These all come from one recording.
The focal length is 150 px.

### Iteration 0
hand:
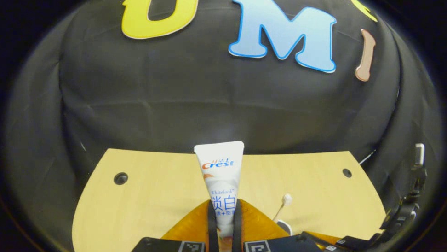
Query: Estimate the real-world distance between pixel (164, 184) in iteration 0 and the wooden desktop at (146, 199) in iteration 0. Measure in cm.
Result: Estimated: 8.5 centimeters.

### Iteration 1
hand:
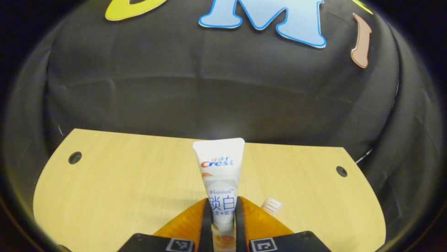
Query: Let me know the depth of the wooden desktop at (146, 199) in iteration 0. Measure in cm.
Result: I'd say 35.5 centimeters.
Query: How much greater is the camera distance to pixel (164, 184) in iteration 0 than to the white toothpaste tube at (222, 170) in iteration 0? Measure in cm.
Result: It's 31.2 centimeters deeper.
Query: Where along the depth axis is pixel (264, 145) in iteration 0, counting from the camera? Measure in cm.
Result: It's about 63.2 centimeters away.
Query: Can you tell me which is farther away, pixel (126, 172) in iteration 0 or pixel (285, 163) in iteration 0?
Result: Pixel (285, 163) in iteration 0 is deeper.
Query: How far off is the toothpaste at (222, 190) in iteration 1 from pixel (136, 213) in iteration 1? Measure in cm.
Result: Around 26.7 centimeters.
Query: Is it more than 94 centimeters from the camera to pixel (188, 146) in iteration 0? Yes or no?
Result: No.
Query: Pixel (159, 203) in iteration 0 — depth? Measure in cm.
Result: I'd estimate 35.3 centimeters.
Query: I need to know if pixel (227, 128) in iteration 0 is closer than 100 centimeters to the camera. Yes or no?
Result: Yes.
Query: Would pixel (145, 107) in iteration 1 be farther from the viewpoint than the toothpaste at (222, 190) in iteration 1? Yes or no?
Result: Yes.
